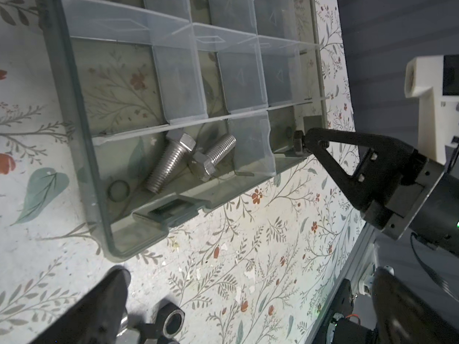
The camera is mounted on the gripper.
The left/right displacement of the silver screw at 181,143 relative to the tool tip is 5.2 cm to the left.
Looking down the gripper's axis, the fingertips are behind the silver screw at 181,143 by 11.6 cm.
